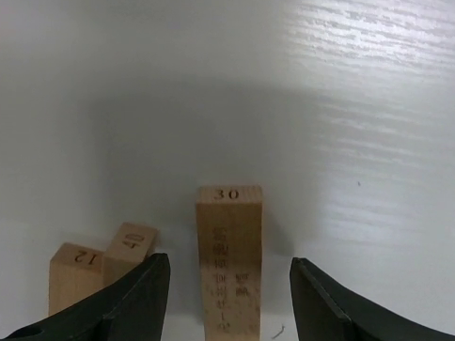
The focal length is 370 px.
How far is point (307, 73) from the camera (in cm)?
12.2
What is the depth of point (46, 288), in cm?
17.2
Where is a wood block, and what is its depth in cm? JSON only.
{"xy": [133, 244], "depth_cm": 14.3}
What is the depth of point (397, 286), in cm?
16.3
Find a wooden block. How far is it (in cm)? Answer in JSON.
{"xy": [229, 209], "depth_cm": 13.2}
